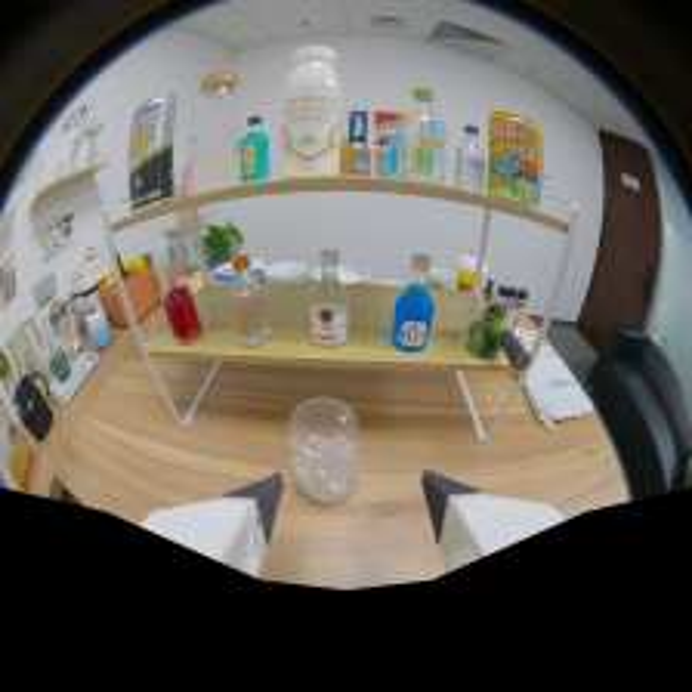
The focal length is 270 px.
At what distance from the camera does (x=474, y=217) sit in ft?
5.718

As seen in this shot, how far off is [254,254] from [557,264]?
8.941 feet

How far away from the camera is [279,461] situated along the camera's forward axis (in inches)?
13.29

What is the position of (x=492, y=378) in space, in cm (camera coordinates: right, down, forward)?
(29.2, 6.1, 48.0)

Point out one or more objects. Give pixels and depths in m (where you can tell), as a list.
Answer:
- two-tier shelf (332, 186): 0.174 m
- red label (329, 301): 0.251 m
- clear glass (322, 449)
- blue bottle (412, 307): 0.251 m
- wooden counter (186, 440): 0.350 m
- red bottle (183, 310): 0.262 m

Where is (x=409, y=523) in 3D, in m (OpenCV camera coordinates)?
(0.075, 0.210, 0.266)

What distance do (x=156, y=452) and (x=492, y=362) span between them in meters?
0.485

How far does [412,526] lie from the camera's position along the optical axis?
0.862ft

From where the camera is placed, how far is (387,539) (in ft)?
0.824

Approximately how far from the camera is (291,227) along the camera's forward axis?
1.873 metres

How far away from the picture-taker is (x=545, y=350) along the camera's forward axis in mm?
560

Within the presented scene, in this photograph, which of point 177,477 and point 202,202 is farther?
point 177,477

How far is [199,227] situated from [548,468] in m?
0.693

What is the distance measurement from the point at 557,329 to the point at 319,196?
8.461ft

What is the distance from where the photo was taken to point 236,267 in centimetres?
23.9

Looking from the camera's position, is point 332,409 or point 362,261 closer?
point 332,409

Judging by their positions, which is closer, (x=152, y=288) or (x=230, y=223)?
(x=152, y=288)

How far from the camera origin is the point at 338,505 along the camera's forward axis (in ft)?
0.951
